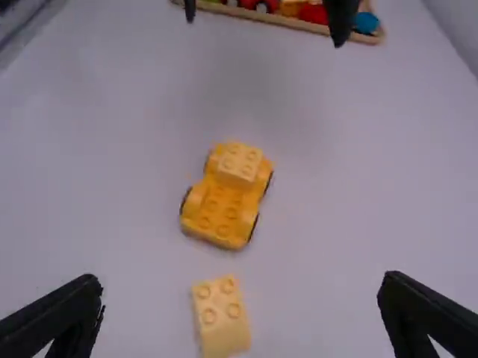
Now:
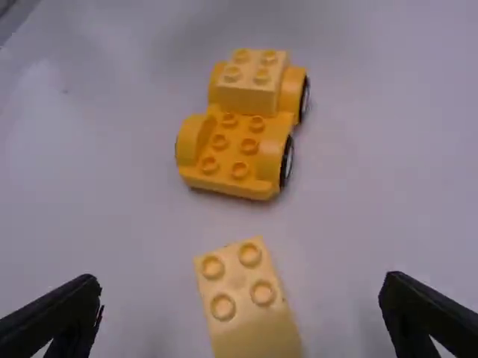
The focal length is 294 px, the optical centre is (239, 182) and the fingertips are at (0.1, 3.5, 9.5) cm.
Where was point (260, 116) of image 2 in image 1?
[240, 192]
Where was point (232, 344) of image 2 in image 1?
[212, 339]
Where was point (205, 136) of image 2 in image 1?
[204, 201]
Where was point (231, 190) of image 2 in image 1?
[216, 240]
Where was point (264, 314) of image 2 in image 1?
[234, 323]
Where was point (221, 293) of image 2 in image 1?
[208, 308]
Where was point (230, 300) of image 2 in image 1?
[213, 312]
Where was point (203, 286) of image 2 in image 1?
[198, 303]
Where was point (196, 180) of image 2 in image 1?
[195, 231]
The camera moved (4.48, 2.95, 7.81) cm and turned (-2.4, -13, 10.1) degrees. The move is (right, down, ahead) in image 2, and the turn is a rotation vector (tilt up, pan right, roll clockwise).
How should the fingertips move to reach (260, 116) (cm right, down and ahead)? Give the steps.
In image 1: (240, 192)
Lens distortion: small
Corrected for the turn = (240, 192) rotated by (2.4, 13, -10.1) degrees = (308, 173)
Parallax in y = 173 − 116 = 57 px
Pixels from centre = 173 − 182 = -9 px
Depth = (focal length × move down − pixels from centre × move ahead) ÷ parallax = (294 × 2.95 − (-9) × 7.81) ÷ 57 = (867.3 − (-70.29)) ÷ 57 = 937.59 ÷ 57 = 16.4 cm
Right of the camera = (x − centre x) × depth ÷ focal length = (260 − 239) × 16.4 ÷ 294 = 1.2 cm
Down from the camera = (y − centre y) × depth ÷ focal length = (116 − 182) × 16.4 ÷ 294 = -3.7 cm
Offset = (right, down, depth) − fingertips = (1.2, -3.7, 16.4) − (0.1, 3.5, 9.5) = (1.1, -7.2, 6.9) cm
Would closing now pinch that exact spot? no
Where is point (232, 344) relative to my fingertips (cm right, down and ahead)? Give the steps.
In image 1: (212, 339)
Lens distortion: small
Corrected for the turn = (212, 339) rotated by (2.4, 13, -10.1) degrees = (305, 322)
Parallax in x = 305 − 232 = 73 px
Pixels from centre = 305 − 239 = 66 px
Depth = (focal length × move right − pixels from centre × move ahead) ÷ parallax = (294 × 4.48 − 66 × 7.81) ÷ 73 = (1317.12 − 515.46) ÷ 73 = 801.66 ÷ 73 = 11.0 cm
Right of the camera = (x − centre x) × depth ÷ focal length = (232 − 239) × 11.0 ÷ 294 = -0.3 cm
Down from the camera = (y − centre y) × depth ÷ focal length = (344 − 182) × 11.0 ÷ 294 = 6.1 cm
Offset = (right, down, depth) − fingertips = (-0.3, 6.1, 11.0) − (0.1, 3.5, 9.5) = (-0.4, 2.6, 1.5) cm
Would closing now pinch that exact spot? no
